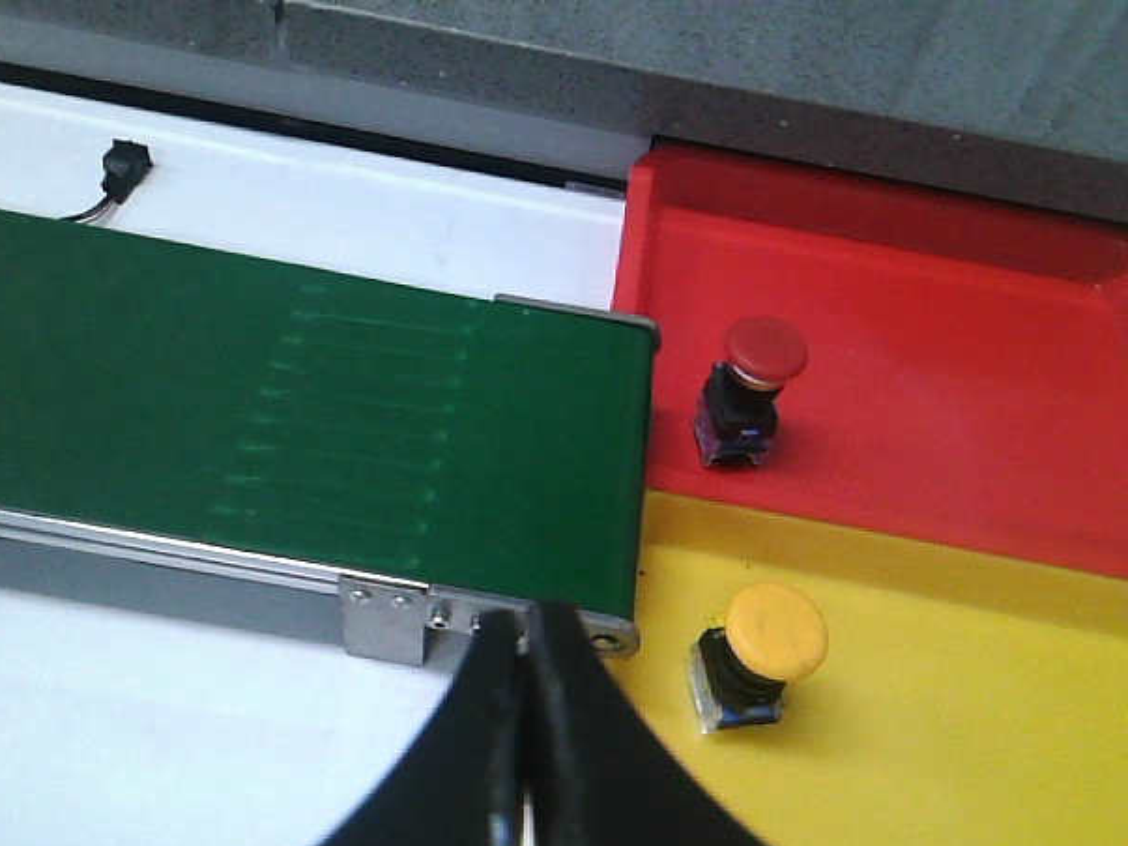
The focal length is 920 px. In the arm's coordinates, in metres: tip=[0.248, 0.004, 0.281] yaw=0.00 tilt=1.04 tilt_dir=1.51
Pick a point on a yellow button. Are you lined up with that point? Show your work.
Yellow button: at (773, 635)
Spot straight below the gripper: below the image
Offset right in the image ≈ 0.103 m
Offset up in the image ≈ 0.104 m
Image right, in the arm's axes = (cos(yaw), sin(yaw)) = (cos(0.00), sin(0.00)) = (1.000, 0.000)
Image up, in the arm's axes = (-sin(yaw), cos(yaw)) = (0.000, 1.000)
Move = offset right × image right + offset up × image up = 0.103 × (1.000, 0.000) + 0.104 × (0.000, 1.000) = (0.103, 0.104) m
New position = tip + move = (0.248, 0.004) + (0.103, 0.104) = (0.351, 0.108) m
Distance to move = √(0.103² + 0.104²) = 0.146 m
Lined up (within 0.02 m)? 0.146 ≥ 0.02, so no
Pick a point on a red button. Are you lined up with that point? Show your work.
Red button: at (764, 354)
Spot straight below the gripper: below the image
Offset right in the image ≈ 0.119 m
Offset up in the image ≈ 0.234 m
Image right, in the arm's axes = (cos(yaw), sin(yaw)) = (cos(0.00), sin(0.00)) = (1.000, 0.000)
Image up, in the arm's axes = (-sin(yaw), cos(yaw)) = (0.000, 1.000)
Move = offset right × image right + offset up × image up = 0.119 × (1.000, 0.000) + 0.234 × (0.000, 1.000) = (0.119, 0.234) m
New position = tip + move = (0.248, 0.004) + (0.119, 0.234) = (0.367, 0.238) m
Distance to move = √(0.119² + 0.234²) = 0.263 m
Lined up (within 0.02 m)? 0.263 ≥ 0.02, so no
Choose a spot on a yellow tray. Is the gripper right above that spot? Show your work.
Yellow tray: at (941, 807)
Spot straight below the gripper: below the image
Offset right in the image ≈ 0.187 m
Offset up in the image ≈ 0.068 m
Image right, in the arm's axes = (cos(yaw), sin(yaw)) = (cos(0.00), sin(0.00)) = (1.000, 0.000)
Image up, in the arm's axes = (-sin(yaw), cos(yaw)) = (0.000, 1.000)
Move = offset right × image right + offset up × image up = 0.187 × (1.000, 0.000) + 0.068 × (0.000, 1.000) = (0.187, 0.068) m
New position = tip + move = (0.248, 0.004) + (0.187, 0.068) = (0.435, 0.072) m
Distance to move = √(0.187² + 0.068²) = 0.199 m
Lined up (within 0.02 m)? 0.199 ≥ 0.02, so no
